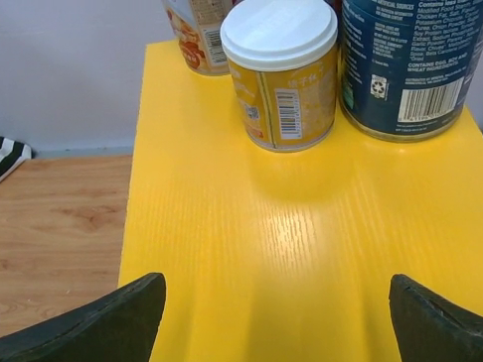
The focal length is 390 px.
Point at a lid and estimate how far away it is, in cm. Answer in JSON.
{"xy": [267, 33], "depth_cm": 20.8}
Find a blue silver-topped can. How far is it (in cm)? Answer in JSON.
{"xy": [410, 50], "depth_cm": 19.8}
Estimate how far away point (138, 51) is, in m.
0.612
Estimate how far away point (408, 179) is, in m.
0.241
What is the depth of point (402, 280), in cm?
13.9
